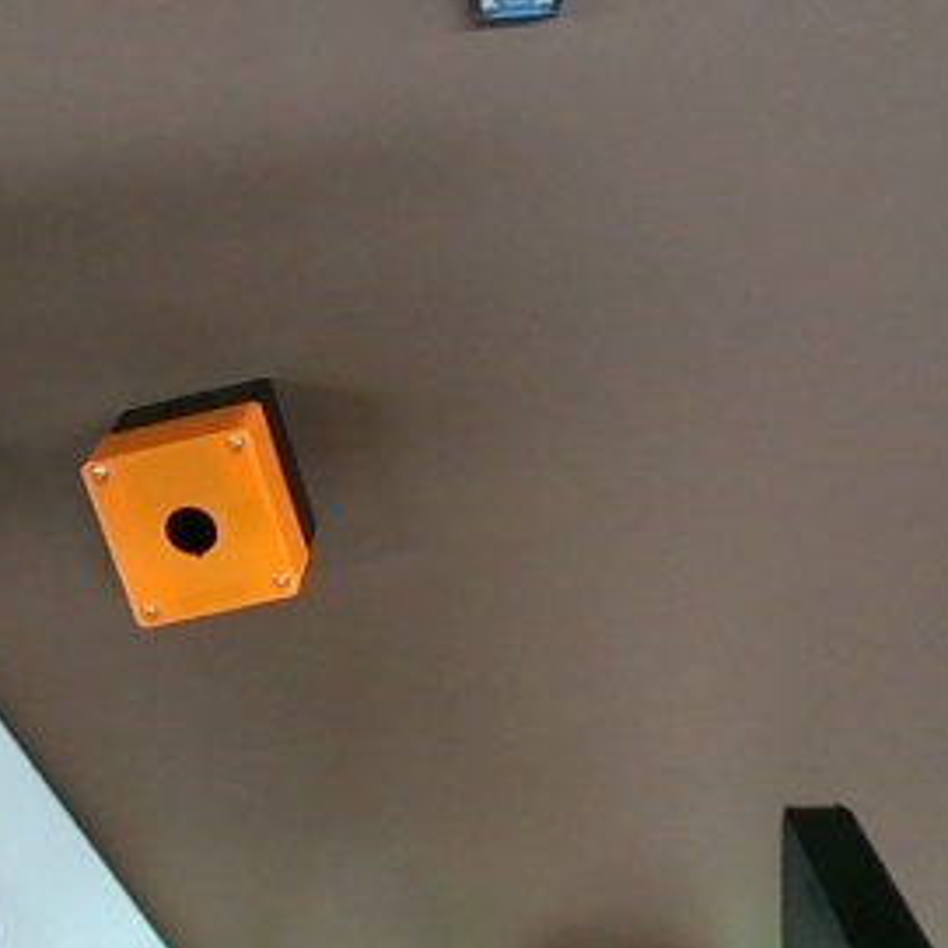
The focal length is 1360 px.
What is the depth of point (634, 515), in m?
0.619
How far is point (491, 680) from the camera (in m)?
0.648
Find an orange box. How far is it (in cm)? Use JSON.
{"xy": [197, 484], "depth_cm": 55.3}
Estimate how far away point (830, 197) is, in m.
0.571
